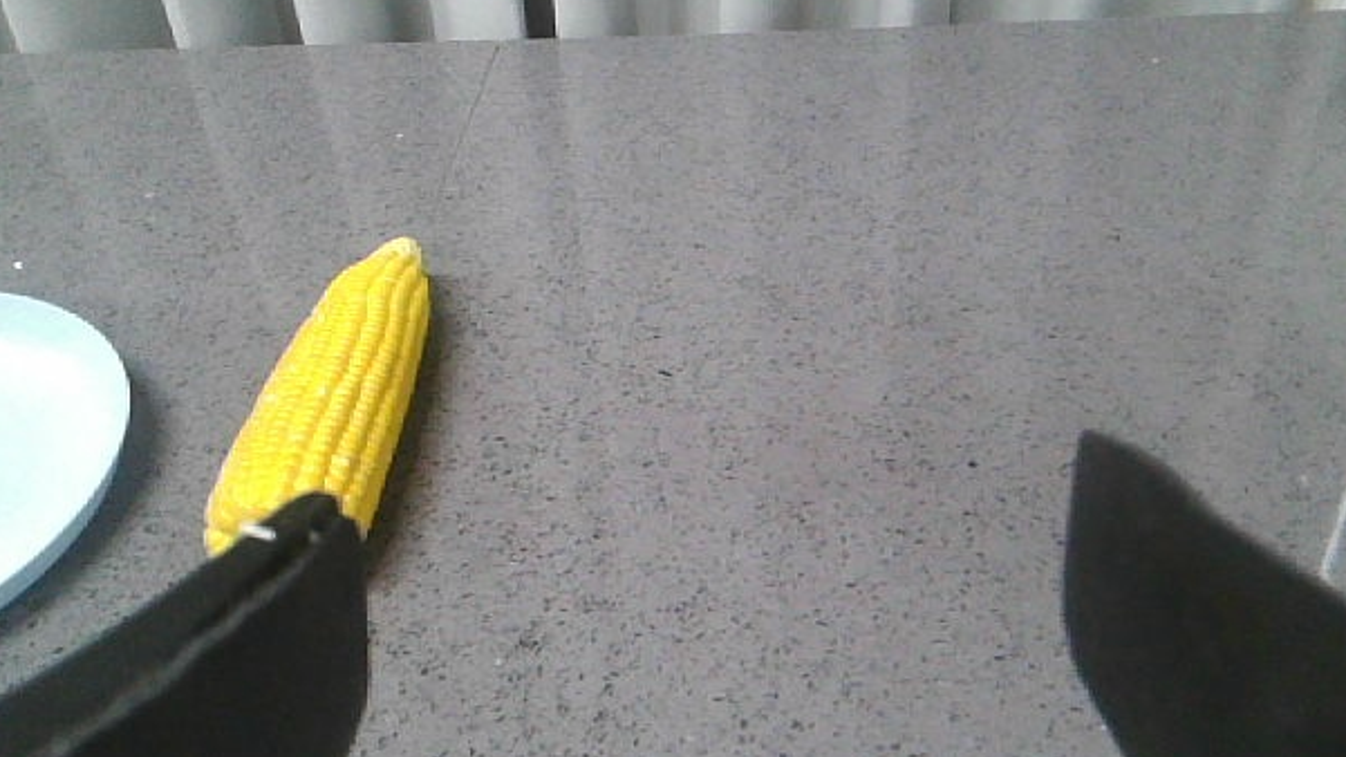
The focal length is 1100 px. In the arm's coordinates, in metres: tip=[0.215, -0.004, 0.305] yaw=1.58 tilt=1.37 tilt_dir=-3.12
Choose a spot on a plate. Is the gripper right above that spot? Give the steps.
Plate: pixel (59, 377)
Spot straight below the gripper: below the image
Error right in the image ≈ -0.273 m
Error up in the image ≈ 0.266 m
Image right, in the arm's axes = (cos(yaw), sin(yaw)) = (cos(1.58), sin(1.58)) = (-0.009, 1.000)
Image up, in the arm's axes = (-sin(yaw), cos(yaw)) = (-1.000, -0.009)
Move = error right · image right + error up · image up = -0.273 · (-0.009, 1.000) + 0.266 · (-1.000, -0.009) = (-0.264, -0.275) m
Target = tip + move = (0.215, -0.004) + (-0.264, -0.275) = (-0.049, -0.279) m
Length of the move = √((-0.264)² + (-0.275)²) = 0.381 m
Lined up (within 0.02 m)? 0.381 ≥ 0.02, so no
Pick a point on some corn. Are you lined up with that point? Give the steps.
Corn: pixel (328, 419)
Spot straight below the gripper: below the image
Error right in the image ≈ -0.138 m
Error up in the image ≈ 0.198 m
Image right, in the arm's axes = (cos(yaw), sin(yaw)) = (cos(1.58), sin(1.58)) = (-0.009, 1.000)
Image up, in the arm's axes = (-sin(yaw), cos(yaw)) = (-1.000, -0.009)
Move = error right · image right + error up · image up = -0.138 · (-0.009, 1.000) + 0.198 · (-1.000, -0.009) = (-0.197, -0.140) m
Target = tip + move = (0.215, -0.004) + (-0.197, -0.140) = (0.018, -0.144) m
Length of the move = √((-0.197)² + (-0.140)²) = 0.242 m
Lined up (within 0.02 m)? 0.242 ≥ 0.02, so no
